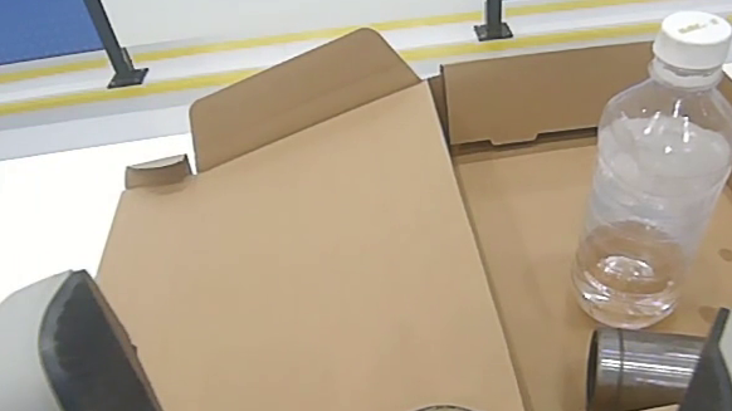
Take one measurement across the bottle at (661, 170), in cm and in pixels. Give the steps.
True span ≈ 6.0 cm
Endpoints: (597, 151), (722, 188)
Span in the image = √((722 - 597)² + (188 - 151)²) = 130 px
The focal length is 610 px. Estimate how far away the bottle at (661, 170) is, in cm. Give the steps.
Distance from the camera = focal length × true span / span in the image = 610 × 6.0 / 130 = 28.2 cm
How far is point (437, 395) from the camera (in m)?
0.288
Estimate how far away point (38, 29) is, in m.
2.178
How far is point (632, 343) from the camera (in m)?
0.305
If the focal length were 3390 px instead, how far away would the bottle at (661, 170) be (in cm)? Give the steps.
Distance from the camera = focal length × true span / span in the image = 3390 × 6.0 / 130 = 156.5 cm
